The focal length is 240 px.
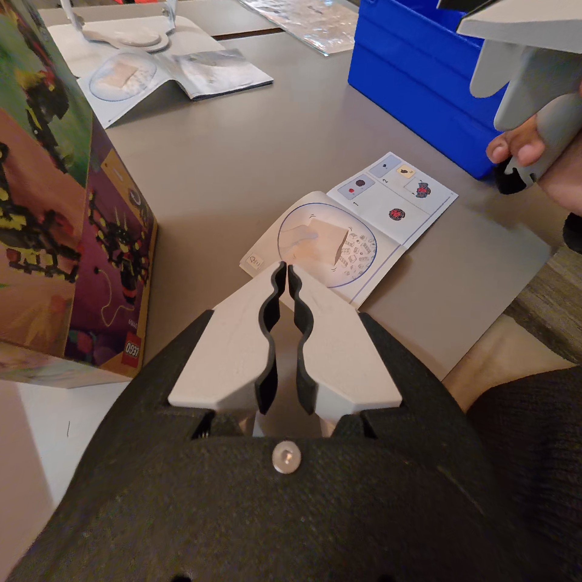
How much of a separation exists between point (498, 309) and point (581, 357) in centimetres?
131.9

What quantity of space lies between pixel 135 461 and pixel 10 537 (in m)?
0.16

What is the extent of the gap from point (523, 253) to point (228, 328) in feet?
1.09

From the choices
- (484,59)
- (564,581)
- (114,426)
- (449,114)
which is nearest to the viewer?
(114,426)

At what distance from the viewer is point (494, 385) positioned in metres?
0.22

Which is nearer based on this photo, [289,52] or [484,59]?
[484,59]

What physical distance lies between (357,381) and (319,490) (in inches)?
1.19

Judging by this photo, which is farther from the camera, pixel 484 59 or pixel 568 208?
pixel 568 208

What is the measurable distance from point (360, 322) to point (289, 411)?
0.349ft

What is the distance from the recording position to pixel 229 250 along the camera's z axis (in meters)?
0.22

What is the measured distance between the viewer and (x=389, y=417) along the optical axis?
0.201ft

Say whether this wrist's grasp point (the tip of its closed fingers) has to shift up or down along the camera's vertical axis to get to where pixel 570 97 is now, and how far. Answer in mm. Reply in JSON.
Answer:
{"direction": "up", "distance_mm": 122}

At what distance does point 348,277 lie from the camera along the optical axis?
19.9cm

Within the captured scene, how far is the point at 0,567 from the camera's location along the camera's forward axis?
11.9 centimetres

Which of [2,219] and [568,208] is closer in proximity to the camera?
[2,219]

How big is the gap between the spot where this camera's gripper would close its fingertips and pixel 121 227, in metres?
0.11

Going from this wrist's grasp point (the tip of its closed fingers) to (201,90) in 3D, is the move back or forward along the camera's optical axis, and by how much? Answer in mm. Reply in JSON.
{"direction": "forward", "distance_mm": 176}

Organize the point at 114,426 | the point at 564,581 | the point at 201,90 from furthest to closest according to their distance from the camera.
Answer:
the point at 201,90 > the point at 564,581 > the point at 114,426

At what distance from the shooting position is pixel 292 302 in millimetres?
204

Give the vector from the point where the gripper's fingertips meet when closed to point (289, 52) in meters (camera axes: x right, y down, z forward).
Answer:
(-0.003, -0.403, 0.275)

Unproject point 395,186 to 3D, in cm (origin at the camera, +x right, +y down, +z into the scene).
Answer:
(12.4, -12.5, 29.0)

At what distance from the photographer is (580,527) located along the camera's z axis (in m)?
0.13

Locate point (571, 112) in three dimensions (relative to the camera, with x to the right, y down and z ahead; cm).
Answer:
(20.4, -13.0, 17.7)

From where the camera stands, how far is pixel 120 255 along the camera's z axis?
0.496 ft

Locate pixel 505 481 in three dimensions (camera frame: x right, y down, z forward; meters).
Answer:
(0.145, 0.129, 0.165)

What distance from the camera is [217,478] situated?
0.154 feet

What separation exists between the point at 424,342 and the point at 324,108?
0.35m
